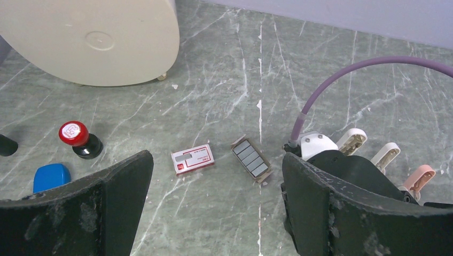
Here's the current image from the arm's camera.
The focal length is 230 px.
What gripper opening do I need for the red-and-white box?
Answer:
Just about 0.037 m.
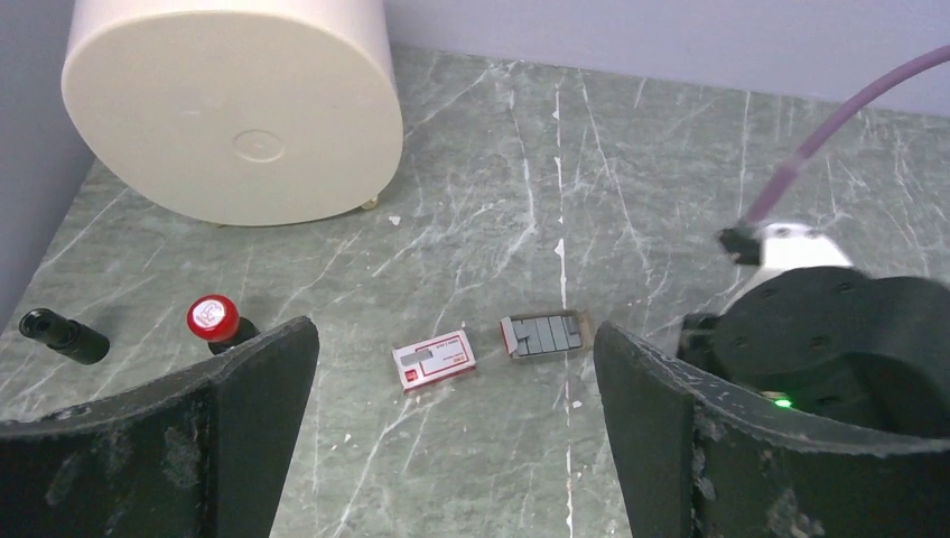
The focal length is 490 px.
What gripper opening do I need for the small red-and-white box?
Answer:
Just about 0.037 m.
